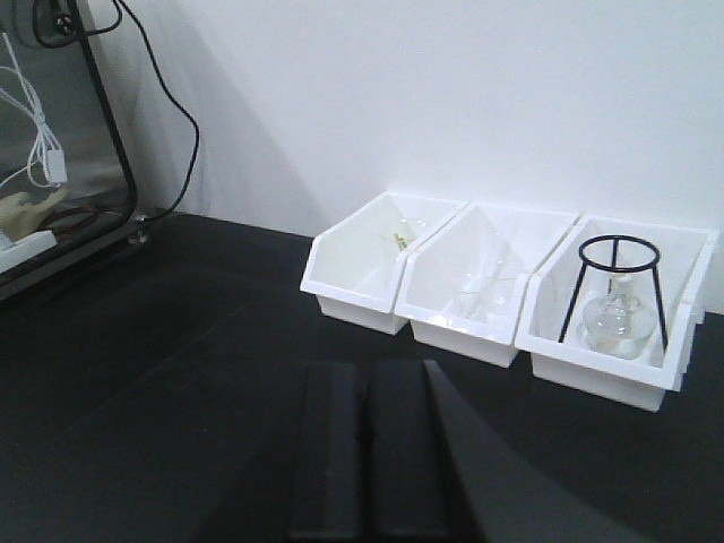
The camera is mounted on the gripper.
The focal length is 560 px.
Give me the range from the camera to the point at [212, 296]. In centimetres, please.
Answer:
93.1 cm
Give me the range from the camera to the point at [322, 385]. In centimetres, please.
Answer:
10.4 cm
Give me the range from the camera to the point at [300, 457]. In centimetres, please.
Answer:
8.5 cm
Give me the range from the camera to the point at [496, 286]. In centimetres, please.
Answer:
81.0 cm
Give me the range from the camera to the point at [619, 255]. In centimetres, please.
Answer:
64.8 cm
